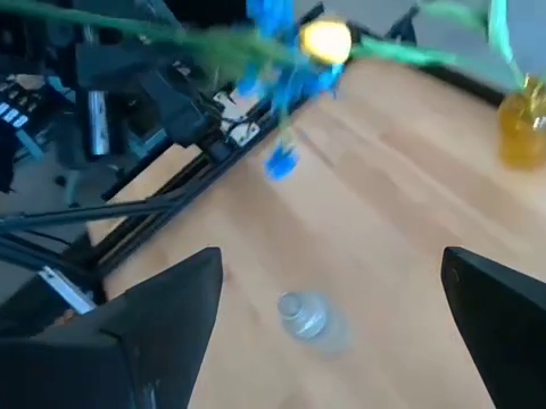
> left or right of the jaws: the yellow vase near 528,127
The yellow vase near 528,127? right.
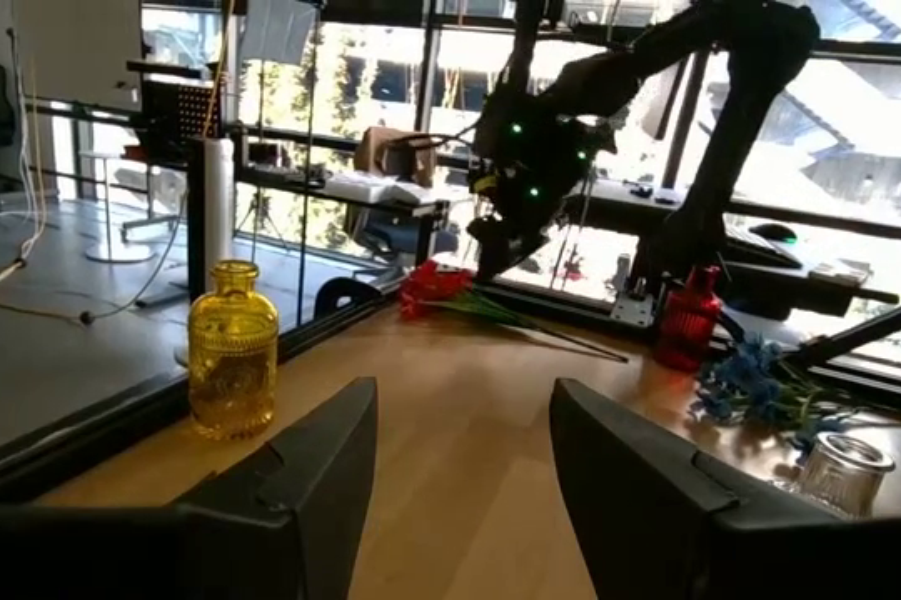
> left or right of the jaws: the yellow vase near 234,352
The yellow vase near 234,352? left.
